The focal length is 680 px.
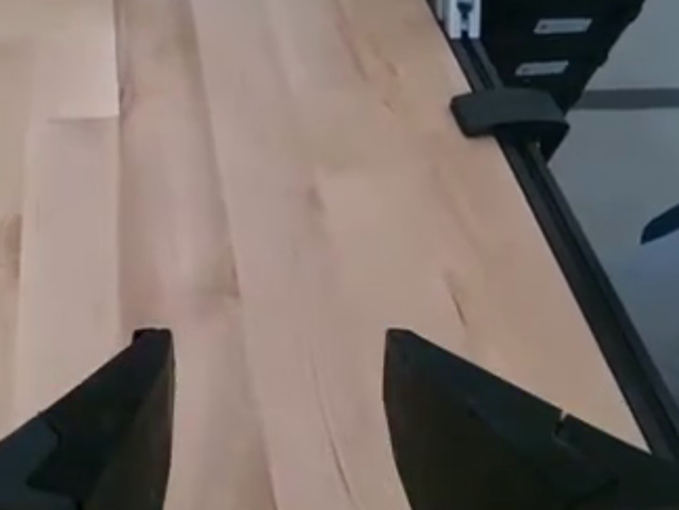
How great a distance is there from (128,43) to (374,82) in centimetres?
14.0

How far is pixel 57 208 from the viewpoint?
293 mm

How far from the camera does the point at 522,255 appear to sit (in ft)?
1.10

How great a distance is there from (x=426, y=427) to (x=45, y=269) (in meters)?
0.23

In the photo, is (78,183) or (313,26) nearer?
(78,183)

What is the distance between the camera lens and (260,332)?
28.0cm

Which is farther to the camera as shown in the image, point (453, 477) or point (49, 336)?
point (49, 336)

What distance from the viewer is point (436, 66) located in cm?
40.6

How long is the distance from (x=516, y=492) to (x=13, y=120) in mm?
318

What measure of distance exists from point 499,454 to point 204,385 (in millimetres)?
201

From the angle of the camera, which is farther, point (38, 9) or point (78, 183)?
point (38, 9)

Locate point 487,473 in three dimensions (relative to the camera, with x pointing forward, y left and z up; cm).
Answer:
(7.7, -1.6, -2.4)

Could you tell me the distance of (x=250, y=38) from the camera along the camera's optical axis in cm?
38.9

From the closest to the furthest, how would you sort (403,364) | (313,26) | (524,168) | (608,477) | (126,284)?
(608,477) < (403,364) < (126,284) < (524,168) < (313,26)

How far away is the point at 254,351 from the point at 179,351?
1.20 inches

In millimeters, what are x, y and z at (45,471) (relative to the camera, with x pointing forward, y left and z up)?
(58, 27, -20)

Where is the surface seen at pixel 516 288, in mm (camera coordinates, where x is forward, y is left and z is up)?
(322, -77, -15)

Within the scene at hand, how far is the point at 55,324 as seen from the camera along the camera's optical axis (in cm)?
26.0

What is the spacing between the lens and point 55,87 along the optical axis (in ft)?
1.11

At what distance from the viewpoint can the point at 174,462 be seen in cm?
24.1

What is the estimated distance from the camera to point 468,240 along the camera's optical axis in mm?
333

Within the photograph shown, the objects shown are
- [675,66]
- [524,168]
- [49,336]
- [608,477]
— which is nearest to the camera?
[608,477]

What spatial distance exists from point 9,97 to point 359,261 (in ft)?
0.65
